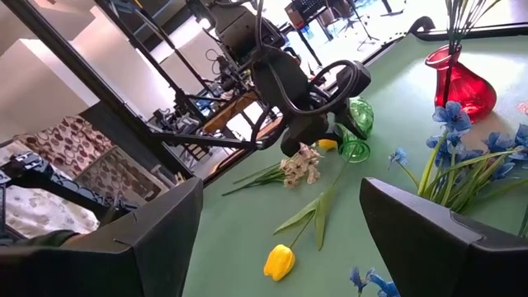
In a copy of this image mirrored top-to-bottom, is the red vase located at (472, 91) to the right or left of the green vase located at (355, 149)?
A) right
B) left
A

To reach the red vase located at (472, 91) from the image centre, should the gripper move towards or away from the image's left edge?
A) towards
B) away from
B

Suppose two copies of the green vase located at (355, 149) slid sideways at the same speed in opposite directions. Which way, left or right, is the one that exits the photo last going?
A) left
B) right
A

If someone viewed this photo upside down, would the red vase located at (472, 91) look lower than the stem located at (312, 214) to them?
A) yes
B) no
A

